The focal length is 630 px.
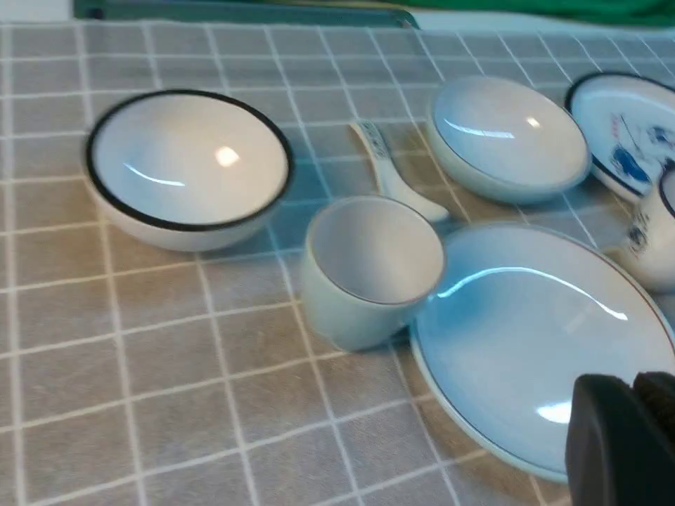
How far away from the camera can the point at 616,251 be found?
464 millimetres

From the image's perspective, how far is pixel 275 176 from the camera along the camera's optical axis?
1.235 feet

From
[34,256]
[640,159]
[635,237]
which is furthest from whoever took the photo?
[640,159]

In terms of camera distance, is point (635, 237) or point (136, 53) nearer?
point (635, 237)

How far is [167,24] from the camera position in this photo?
0.517 metres

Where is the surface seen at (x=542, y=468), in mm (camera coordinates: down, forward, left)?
(112, 325, -107)

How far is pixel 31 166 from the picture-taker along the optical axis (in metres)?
0.401

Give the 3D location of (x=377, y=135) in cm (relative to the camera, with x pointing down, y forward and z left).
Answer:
(-8.9, 48.1, -3.0)

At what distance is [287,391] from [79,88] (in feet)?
0.862

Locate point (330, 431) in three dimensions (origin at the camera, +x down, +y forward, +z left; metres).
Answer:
(0.094, 0.333, 0.004)

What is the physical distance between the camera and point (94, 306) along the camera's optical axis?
0.350 metres

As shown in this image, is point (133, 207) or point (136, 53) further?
point (136, 53)

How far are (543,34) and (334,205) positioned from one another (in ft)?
1.423

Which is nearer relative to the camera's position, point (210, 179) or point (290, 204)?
point (210, 179)

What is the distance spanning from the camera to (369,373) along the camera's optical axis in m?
0.359

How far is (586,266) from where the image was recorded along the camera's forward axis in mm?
430

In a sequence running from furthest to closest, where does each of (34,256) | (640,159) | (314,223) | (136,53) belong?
(640,159), (136,53), (34,256), (314,223)

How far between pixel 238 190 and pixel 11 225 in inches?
4.95

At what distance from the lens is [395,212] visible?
1.132 feet

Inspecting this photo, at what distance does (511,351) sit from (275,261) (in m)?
0.155

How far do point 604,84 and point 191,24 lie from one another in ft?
1.220

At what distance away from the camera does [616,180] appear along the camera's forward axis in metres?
0.490

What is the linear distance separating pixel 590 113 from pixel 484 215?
18.5 centimetres
